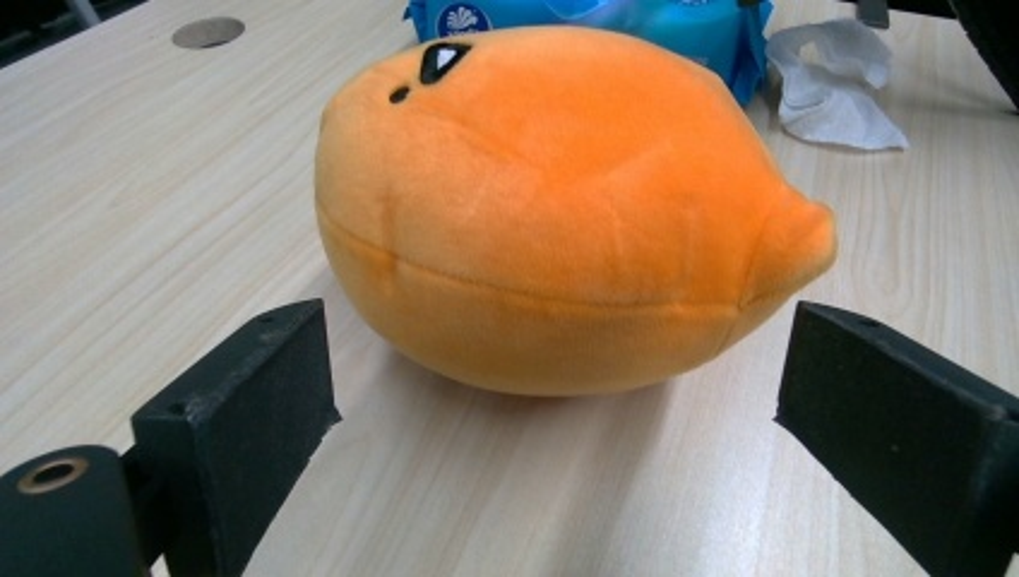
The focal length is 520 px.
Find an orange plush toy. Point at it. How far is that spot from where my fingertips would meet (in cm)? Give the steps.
Where the fingertips would meet: at (554, 323), depth ≈ 11.4 cm
Orange plush toy: at (570, 232), depth ≈ 12.0 cm
Ahead = object depth - fingertip depth = 12.0 - 11.4 = 0.6 cm
Right of the fingertips ≈ 0.4 cm
Down from the fingertips ≈ -2.1 cm
Straight-line distance = sqrt(ahead^2 + right^2 + down^2) = sqrt(0.6^2 + 0.4^2 + (-2.1)^2) = 2.2 cm
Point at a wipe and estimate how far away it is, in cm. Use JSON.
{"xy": [830, 114], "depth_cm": 28.7}
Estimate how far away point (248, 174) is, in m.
0.276
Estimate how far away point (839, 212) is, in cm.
25.5
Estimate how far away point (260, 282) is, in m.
0.229
